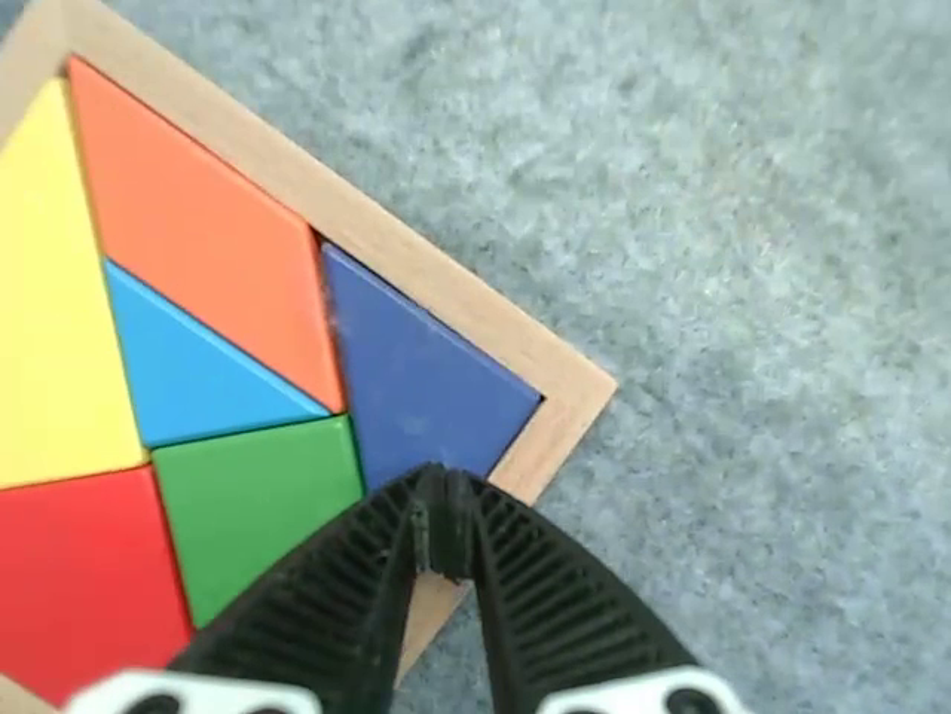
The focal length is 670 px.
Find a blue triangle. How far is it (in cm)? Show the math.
Location: (196, 387)
Opposite edges: (144, 444), (218, 336)
Size in pixels = √((218 - 144)² + (444 - 336)²) = 131 px
Real size ≈ 2.3 cm
Depth = focal length × real size / size in pixels = 670 × 2.3 / 131 = 11.8 cm
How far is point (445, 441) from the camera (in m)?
0.12
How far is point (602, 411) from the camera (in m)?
0.13
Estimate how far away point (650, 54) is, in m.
0.13
